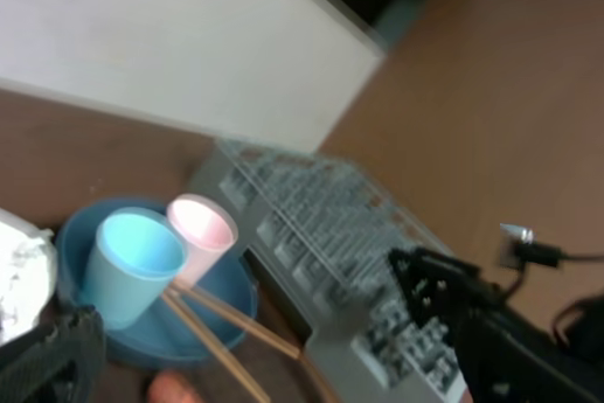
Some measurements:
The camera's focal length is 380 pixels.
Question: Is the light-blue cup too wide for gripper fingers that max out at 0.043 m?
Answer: yes

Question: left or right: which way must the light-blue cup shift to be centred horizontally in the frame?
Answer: right

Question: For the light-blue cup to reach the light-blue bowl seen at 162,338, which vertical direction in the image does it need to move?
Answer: down

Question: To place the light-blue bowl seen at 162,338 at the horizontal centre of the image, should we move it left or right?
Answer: right

